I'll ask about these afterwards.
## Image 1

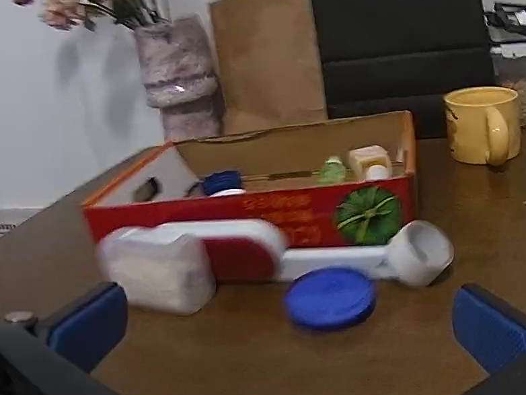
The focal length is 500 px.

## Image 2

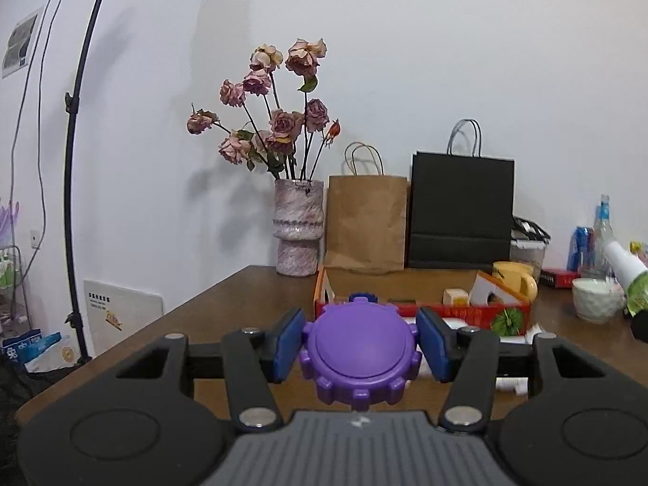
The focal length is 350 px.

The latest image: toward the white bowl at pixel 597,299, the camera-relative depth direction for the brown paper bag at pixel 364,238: closer
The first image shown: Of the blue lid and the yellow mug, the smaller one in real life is the blue lid.
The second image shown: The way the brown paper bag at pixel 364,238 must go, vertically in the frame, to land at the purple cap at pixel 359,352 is down.
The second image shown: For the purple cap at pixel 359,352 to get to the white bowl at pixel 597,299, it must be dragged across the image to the right.
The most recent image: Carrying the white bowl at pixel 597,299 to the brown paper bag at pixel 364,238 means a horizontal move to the left in the frame.
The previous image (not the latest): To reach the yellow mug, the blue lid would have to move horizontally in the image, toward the right.
